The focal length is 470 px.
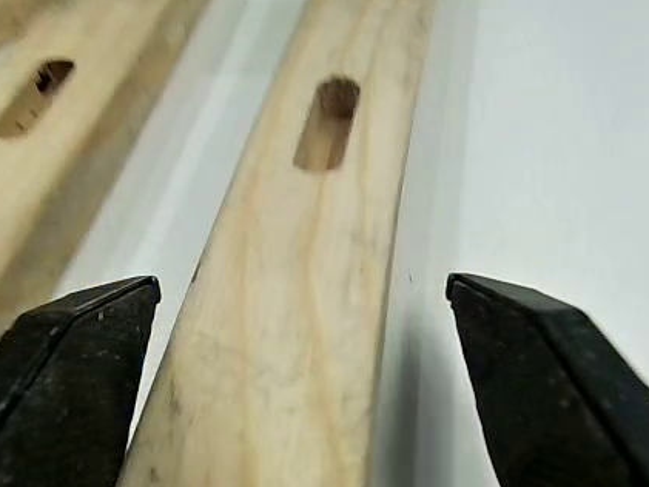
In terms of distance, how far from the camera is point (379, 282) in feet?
0.30

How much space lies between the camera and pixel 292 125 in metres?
0.12

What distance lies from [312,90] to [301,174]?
2.9 centimetres

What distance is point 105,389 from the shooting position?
75 mm

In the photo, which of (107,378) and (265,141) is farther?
(265,141)

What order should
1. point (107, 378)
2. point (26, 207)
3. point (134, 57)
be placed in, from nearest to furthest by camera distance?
point (107, 378) < point (26, 207) < point (134, 57)

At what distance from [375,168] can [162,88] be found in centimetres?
9.1

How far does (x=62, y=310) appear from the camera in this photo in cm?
6.9

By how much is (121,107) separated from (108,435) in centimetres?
9.5

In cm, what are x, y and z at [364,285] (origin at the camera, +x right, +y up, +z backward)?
(0.8, -0.8, -9.3)

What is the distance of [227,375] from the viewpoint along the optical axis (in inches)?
3.30

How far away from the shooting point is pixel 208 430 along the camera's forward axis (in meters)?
0.08

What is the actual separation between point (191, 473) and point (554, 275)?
9.4cm

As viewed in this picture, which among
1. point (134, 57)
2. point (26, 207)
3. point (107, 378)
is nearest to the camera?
point (107, 378)

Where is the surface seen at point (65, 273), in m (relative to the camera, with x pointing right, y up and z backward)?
(-0.068, -0.008, -0.121)

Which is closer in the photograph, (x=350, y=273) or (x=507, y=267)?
(x=350, y=273)

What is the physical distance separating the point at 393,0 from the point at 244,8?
7.1 centimetres

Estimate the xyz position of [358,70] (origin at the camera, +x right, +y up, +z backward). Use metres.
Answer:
(0.009, 0.047, -0.129)

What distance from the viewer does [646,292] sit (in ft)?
0.38

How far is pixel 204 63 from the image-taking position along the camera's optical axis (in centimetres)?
17.1

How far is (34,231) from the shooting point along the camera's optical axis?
0.350 ft

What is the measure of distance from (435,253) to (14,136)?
0.375ft

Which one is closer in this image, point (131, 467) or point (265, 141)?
point (131, 467)
